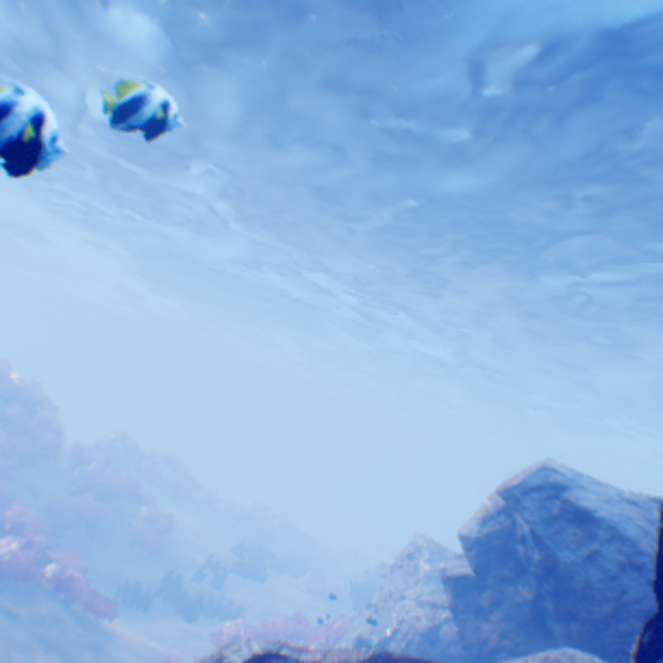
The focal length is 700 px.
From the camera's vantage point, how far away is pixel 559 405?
4681cm

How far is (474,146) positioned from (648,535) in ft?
36.2

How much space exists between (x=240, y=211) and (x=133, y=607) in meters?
14.5

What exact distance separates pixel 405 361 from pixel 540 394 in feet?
30.4

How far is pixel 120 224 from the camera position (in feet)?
116

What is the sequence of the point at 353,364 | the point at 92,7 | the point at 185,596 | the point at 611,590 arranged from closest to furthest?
the point at 611,590 → the point at 92,7 → the point at 185,596 → the point at 353,364

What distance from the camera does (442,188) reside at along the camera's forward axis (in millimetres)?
19674

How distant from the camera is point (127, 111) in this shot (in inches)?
217

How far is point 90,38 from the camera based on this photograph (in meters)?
17.5

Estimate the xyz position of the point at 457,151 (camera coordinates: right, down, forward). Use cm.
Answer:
(323, -463, 1731)

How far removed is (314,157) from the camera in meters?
20.3

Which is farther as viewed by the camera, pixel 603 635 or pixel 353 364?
pixel 353 364

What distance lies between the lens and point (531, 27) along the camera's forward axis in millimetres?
12098

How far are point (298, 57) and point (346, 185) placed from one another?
21.5 feet

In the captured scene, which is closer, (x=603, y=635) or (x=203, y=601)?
(x=603, y=635)

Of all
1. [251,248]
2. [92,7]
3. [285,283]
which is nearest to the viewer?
[92,7]

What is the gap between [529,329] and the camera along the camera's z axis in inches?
1225

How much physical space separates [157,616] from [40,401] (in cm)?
952

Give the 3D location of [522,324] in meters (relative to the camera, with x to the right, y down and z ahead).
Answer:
(8.59, -0.39, 30.76)

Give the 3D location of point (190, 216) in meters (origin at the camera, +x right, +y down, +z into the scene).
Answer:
(-6.04, -5.08, 30.05)

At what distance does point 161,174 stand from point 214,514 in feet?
56.6

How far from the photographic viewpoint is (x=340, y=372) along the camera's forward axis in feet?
209

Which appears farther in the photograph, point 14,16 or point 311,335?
point 311,335
